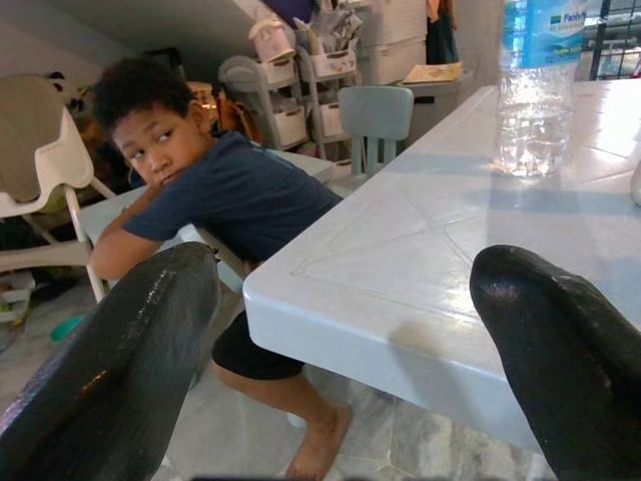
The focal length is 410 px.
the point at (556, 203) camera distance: 0.323 metres
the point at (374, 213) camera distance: 0.347 metres
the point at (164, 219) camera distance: 0.706 metres
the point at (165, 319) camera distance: 0.070 metres
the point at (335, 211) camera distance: 0.362 metres
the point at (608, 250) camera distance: 0.256 metres
